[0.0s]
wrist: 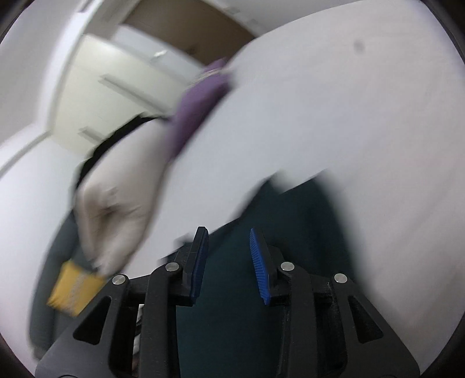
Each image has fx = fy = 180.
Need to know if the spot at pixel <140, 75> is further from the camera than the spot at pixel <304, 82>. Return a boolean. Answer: true
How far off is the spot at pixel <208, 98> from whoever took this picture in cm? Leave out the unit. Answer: 56.7
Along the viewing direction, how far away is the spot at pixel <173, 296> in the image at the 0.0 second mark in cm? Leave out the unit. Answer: 6.3
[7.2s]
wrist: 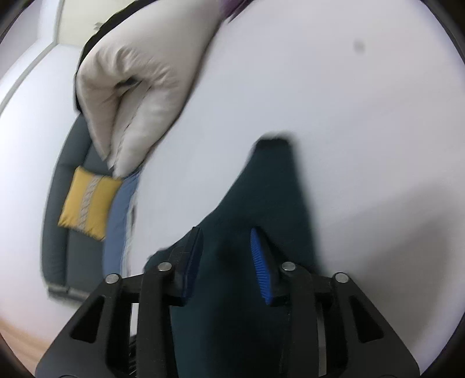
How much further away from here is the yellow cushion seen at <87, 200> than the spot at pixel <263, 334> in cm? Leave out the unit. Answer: 83.2
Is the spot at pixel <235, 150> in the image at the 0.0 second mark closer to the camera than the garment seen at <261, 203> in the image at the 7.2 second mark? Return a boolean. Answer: false
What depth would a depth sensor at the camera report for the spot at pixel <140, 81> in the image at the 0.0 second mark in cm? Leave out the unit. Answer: 170.5
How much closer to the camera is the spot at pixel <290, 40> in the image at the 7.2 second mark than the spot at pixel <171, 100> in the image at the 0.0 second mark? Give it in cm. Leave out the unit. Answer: 180.3
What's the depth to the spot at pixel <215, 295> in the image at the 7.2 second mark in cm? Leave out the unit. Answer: 12.9
